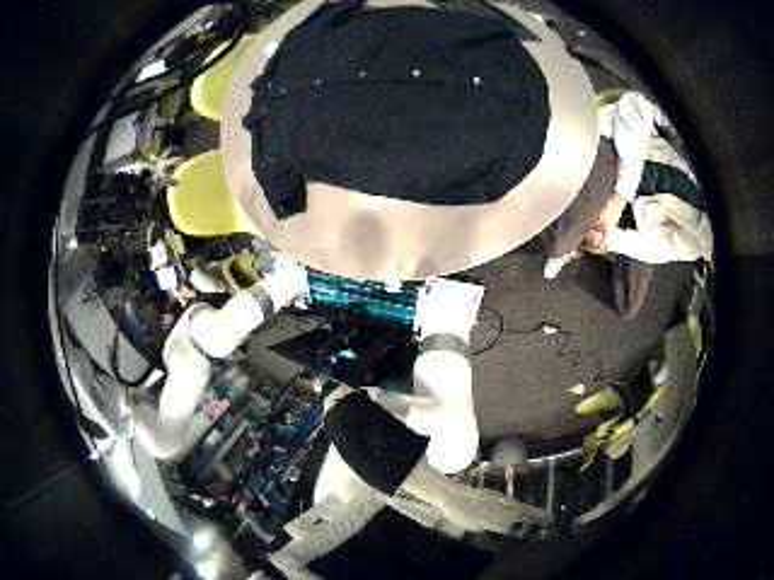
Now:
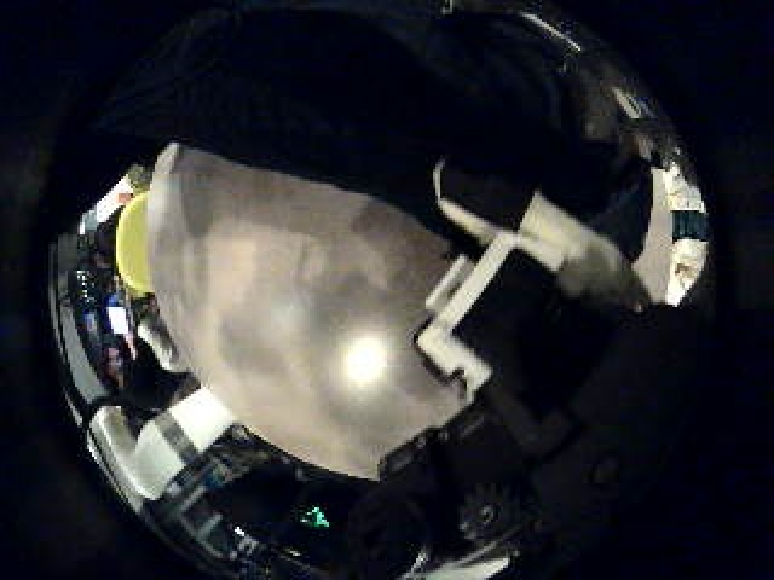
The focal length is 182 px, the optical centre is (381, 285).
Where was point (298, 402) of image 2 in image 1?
[355, 229]
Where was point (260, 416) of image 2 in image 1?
[331, 251]
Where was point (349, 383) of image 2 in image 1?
[376, 212]
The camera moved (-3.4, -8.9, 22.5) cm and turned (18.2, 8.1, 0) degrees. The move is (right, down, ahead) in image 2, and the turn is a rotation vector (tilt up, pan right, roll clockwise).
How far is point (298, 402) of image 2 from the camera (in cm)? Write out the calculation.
Same point in image 1: (355, 229)
Lens distortion: too large to triangulate
Depth by eye ≈ 11.9 cm
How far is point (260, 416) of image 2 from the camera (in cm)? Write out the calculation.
Same point in image 1: (331, 251)
Lens distortion: too large to triangulate
Depth by eye ≈ 13.8 cm
